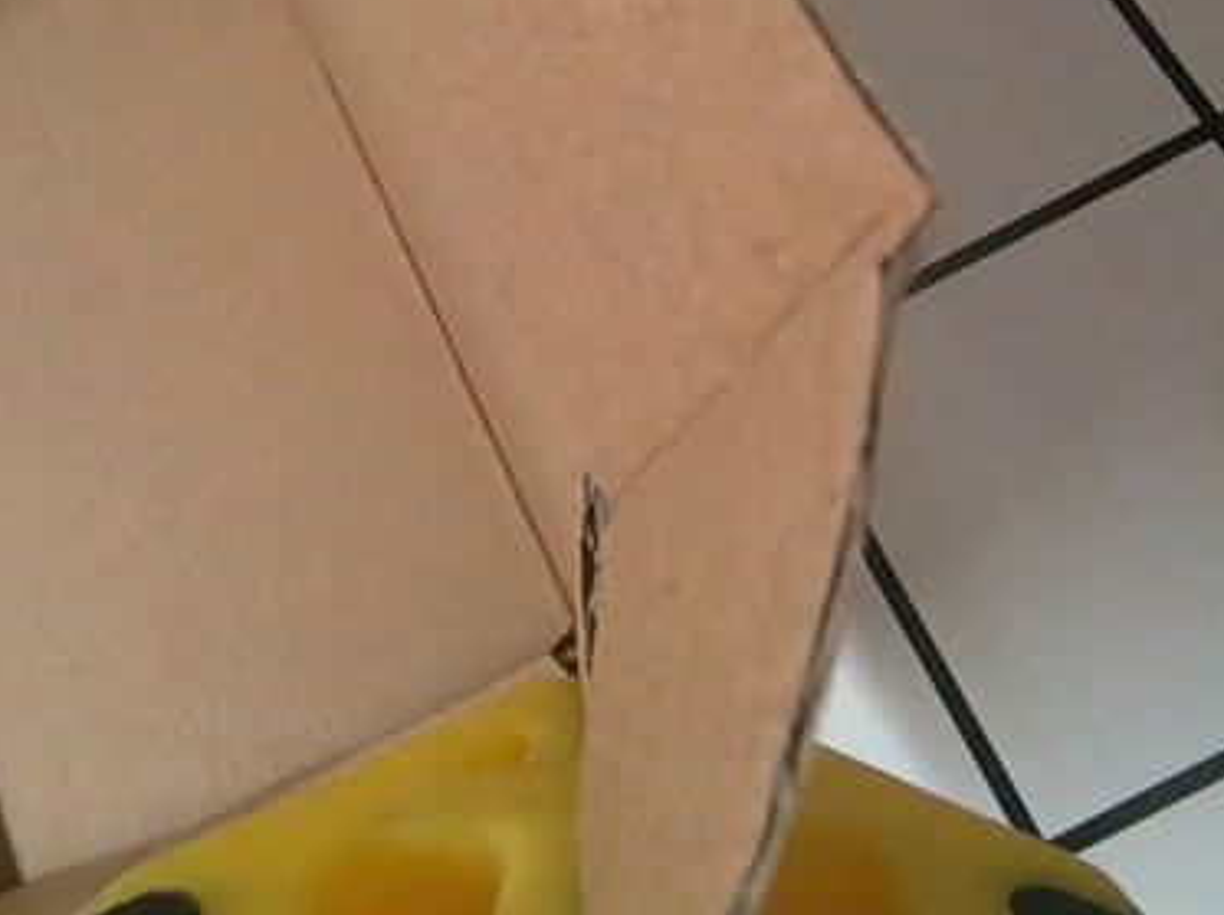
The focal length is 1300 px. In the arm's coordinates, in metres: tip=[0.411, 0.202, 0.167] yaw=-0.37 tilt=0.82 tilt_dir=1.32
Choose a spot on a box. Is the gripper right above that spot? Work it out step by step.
Box: pixel (280, 260)
Where the gripper would land: (699, 747)
Error right in the image ~ -0.086 m
Error up in the image ~ 0.100 m
Image right, in the arm's axes = (cos(yaw), sin(yaw)) = (cos(-0.37), sin(-0.37)) = (0.932, -0.362)
Image up, in the arm's axes = (-sin(yaw), cos(yaw)) = (0.362, 0.932)
Move = error right * image right + error up * image up = -0.086 * (0.932, -0.362) + 0.100 * (0.362, 0.932) = (-0.044, 0.124) m
Goal = tip + move = (0.411, 0.202) + (-0.044, 0.124) = (0.367, 0.326) m
Length of the move = sqrt((-0.044)**2 + 0.124**2) = 0.132 m
Lined up (within 0.02 m)? 0.132 >= 0.02, so no
